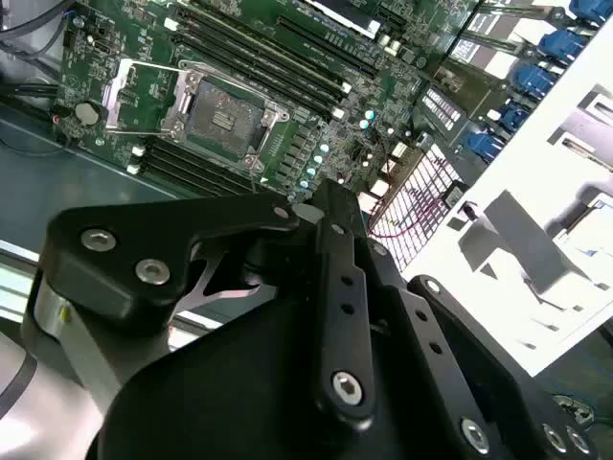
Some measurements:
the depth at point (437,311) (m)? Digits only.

0.113

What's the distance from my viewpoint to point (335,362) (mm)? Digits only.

68

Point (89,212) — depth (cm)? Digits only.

8.1

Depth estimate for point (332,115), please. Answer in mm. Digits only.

327

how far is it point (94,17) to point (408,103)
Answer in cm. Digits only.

27.0

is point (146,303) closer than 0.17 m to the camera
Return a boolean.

true

